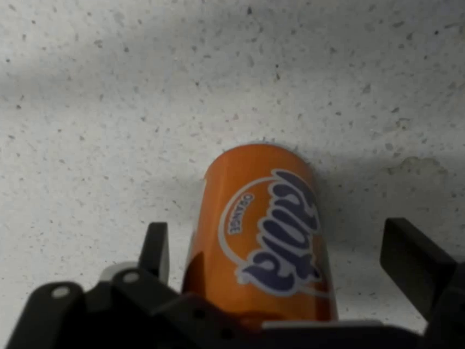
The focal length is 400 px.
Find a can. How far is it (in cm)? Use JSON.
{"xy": [258, 267], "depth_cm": 13.0}
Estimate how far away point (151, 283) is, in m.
0.114
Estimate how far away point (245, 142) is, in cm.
18.4
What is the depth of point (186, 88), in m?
0.172
